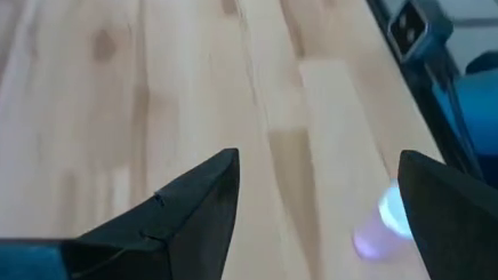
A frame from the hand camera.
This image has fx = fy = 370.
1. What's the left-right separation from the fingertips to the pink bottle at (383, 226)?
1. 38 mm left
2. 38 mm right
2. 38 mm right
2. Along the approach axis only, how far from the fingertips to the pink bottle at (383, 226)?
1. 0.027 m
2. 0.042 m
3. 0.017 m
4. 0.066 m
4. 0.066 m
